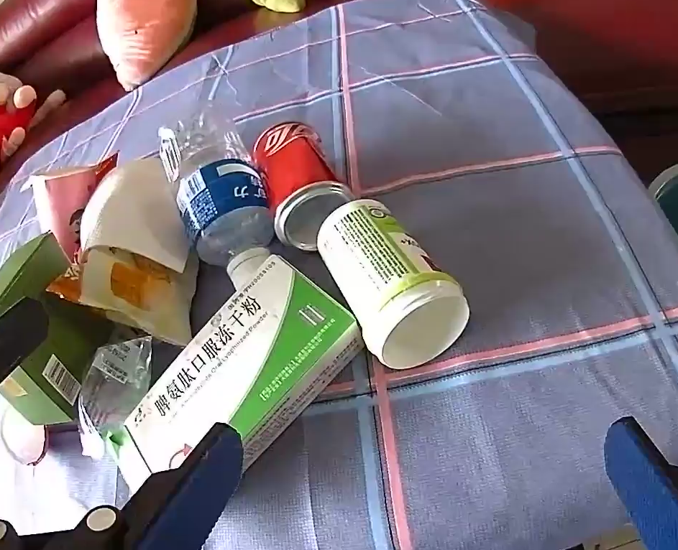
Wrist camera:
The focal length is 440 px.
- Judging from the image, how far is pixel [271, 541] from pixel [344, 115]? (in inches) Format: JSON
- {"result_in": 13.7}
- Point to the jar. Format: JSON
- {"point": [395, 277]}
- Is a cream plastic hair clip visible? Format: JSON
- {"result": false}
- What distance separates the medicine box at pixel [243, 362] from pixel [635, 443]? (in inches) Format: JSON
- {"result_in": 7.6}
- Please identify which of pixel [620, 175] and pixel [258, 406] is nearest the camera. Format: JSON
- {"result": "pixel [258, 406]"}
